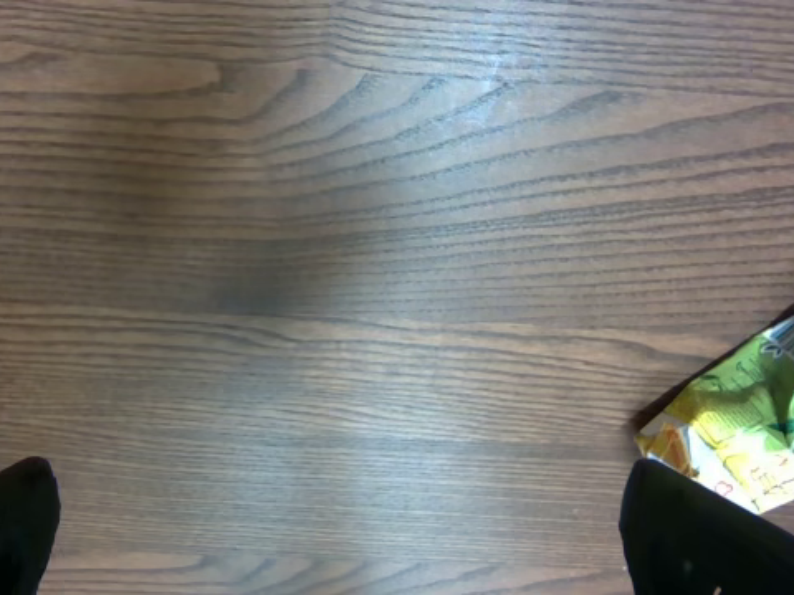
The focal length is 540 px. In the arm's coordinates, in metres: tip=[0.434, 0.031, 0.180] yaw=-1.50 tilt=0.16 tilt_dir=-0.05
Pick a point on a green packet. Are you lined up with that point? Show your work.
Green packet: at (753, 435)
Going straight down, the gripper lands at: (323, 256)
Gap right in the picture ≈ 0.219 m
Gap up in the picture ≈ -0.083 m
Picture right, in the arm's axes = (cos(yaw), sin(yaw)) = (cos(-1.50), sin(-1.50)) = (0.071, -0.997)
Picture up, in the arm's axes = (-sin(yaw), cos(yaw)) = (0.997, 0.071)
Move = gap right × picture right + gap up × picture up = 0.219 × (0.071, -0.997) + (-0.083) × (0.997, 0.071) = (-0.067, -0.224) m
Target = tip + move = (0.434, 0.031) + (-0.067, -0.224) = (0.367, -0.193) m
Length of the move = √((-0.067)² + (-0.224)²) = 0.234 m
Lined up (within 0.02 m)? 0.234 ≥ 0.02, so no
